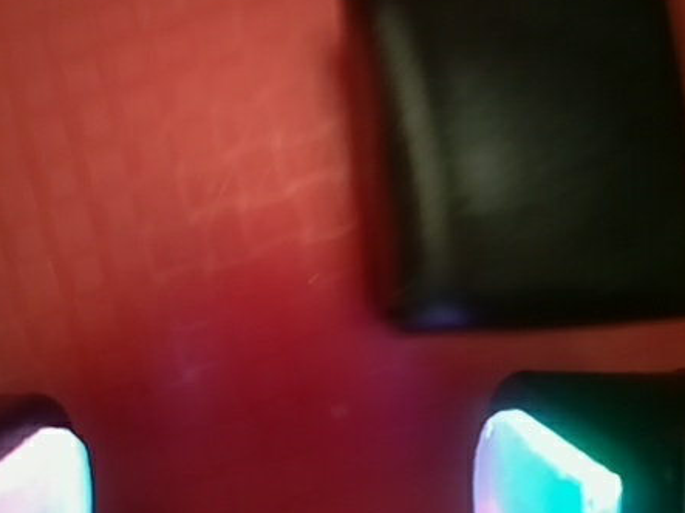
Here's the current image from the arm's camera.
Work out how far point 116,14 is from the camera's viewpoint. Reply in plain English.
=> The distance from the camera to point 116,14 is 105 mm.
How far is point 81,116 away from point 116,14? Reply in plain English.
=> The direct distance between point 81,116 and point 116,14 works out to 24 mm.
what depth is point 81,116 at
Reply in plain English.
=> The camera sees point 81,116 at a depth of 103 mm.
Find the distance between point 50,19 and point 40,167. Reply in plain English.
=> The Euclidean distance from point 50,19 to point 40,167 measures 34 mm.
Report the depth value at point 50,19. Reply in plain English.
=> Along the camera's viewing axis, point 50,19 is 102 mm out.
